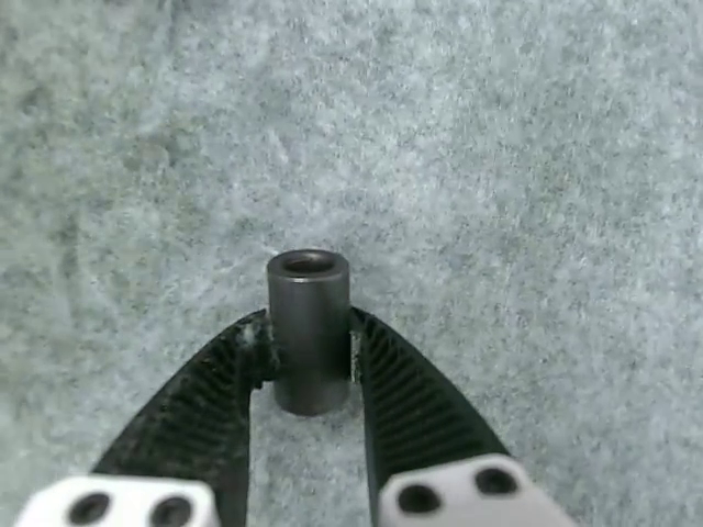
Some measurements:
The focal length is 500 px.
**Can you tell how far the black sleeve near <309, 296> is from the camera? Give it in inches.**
~4.2 in.

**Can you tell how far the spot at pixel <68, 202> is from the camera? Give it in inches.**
~4.9 in.

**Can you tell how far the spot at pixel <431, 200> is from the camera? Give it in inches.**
~5.8 in.

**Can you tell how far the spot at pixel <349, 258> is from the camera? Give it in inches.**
~5.6 in.

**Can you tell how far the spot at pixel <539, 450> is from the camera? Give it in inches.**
~6.1 in.

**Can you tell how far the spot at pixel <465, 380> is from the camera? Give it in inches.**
~5.9 in.

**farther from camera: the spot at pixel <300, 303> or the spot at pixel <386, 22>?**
The spot at pixel <386, 22>.

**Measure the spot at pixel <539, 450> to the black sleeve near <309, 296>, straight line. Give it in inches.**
~3.9 in.

